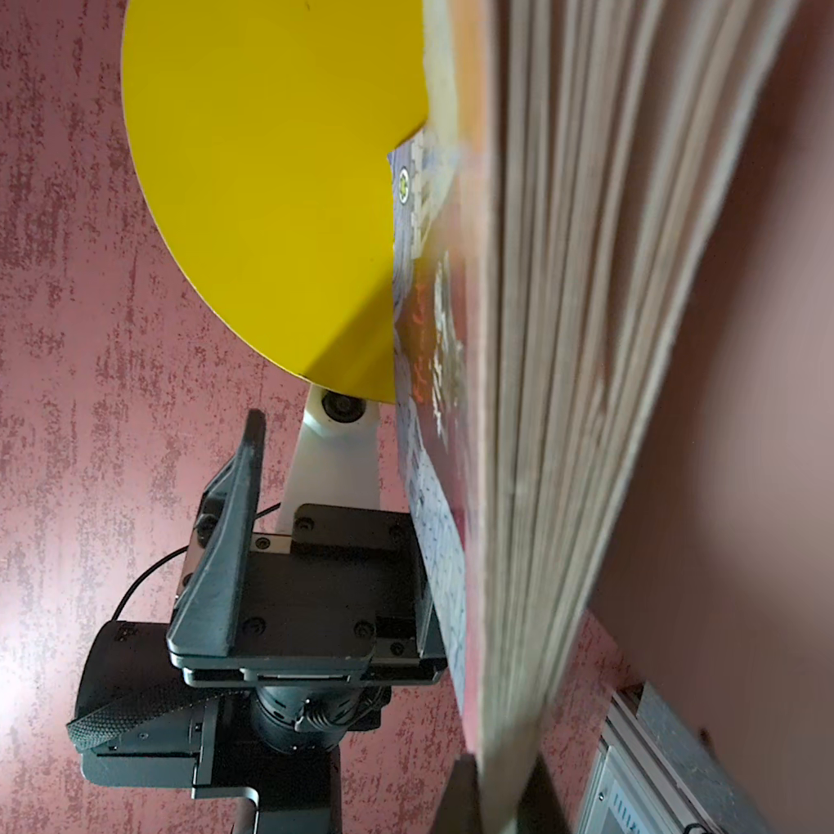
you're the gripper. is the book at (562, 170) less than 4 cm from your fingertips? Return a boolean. false
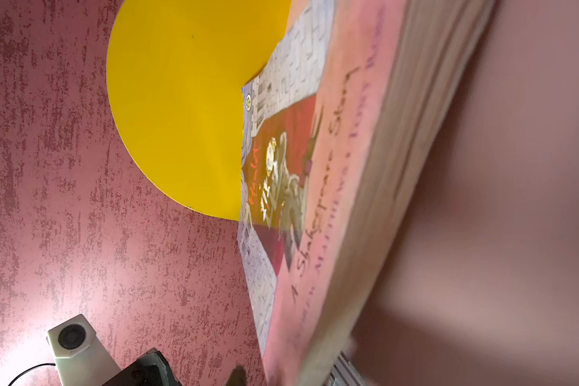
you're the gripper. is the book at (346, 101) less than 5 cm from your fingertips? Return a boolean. false
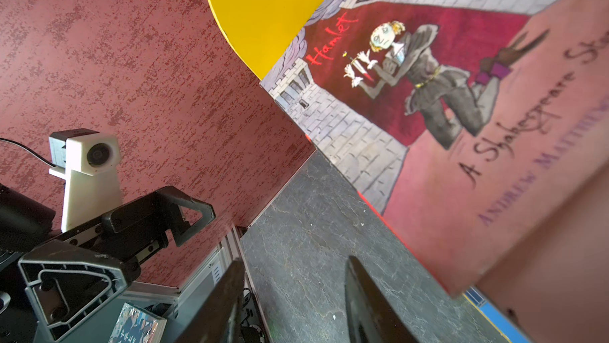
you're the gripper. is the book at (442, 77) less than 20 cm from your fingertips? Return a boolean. true
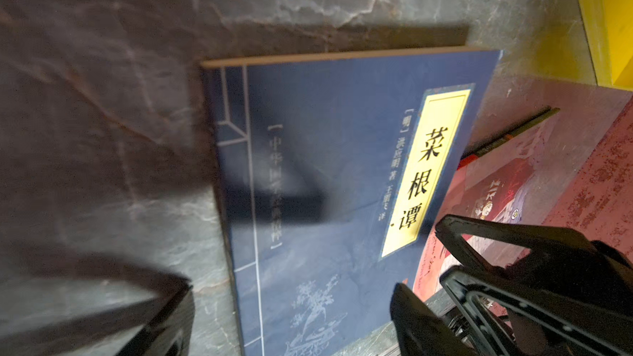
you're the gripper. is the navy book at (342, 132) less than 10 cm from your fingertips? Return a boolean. true
